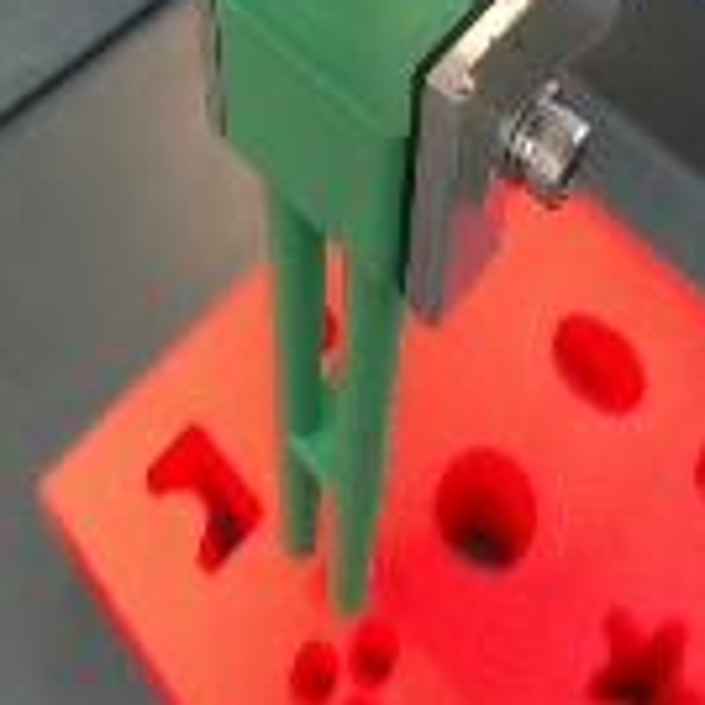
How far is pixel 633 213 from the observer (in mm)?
422

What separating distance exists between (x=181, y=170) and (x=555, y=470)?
236mm

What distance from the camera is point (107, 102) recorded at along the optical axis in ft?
1.50

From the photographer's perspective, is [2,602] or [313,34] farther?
[2,602]

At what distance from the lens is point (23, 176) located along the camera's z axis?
1.421ft

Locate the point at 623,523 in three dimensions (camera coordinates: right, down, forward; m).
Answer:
(0.095, 0.045, 0.294)

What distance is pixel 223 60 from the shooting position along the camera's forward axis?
135mm

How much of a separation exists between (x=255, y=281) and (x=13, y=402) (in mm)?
128

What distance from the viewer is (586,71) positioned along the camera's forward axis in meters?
0.46

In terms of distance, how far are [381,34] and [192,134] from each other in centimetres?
34.3

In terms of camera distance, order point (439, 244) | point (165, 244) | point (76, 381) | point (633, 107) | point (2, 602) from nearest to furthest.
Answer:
1. point (439, 244)
2. point (2, 602)
3. point (76, 381)
4. point (165, 244)
5. point (633, 107)

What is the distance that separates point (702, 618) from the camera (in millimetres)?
280

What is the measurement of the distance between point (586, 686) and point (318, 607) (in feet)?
0.29

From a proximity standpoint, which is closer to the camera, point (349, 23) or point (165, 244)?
point (349, 23)

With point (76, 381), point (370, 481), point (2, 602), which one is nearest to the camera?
point (370, 481)

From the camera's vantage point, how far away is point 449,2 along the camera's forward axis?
0.13 metres

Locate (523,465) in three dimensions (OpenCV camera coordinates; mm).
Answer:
(62, 31, 303)

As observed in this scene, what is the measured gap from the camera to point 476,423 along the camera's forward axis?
0.31 metres

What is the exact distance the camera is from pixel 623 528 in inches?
11.54

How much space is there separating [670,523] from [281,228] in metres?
0.20

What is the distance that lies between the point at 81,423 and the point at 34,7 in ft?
0.66

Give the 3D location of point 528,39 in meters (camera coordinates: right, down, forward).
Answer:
(0.023, -0.030, 0.107)

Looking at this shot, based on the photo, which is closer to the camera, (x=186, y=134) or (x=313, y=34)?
(x=313, y=34)
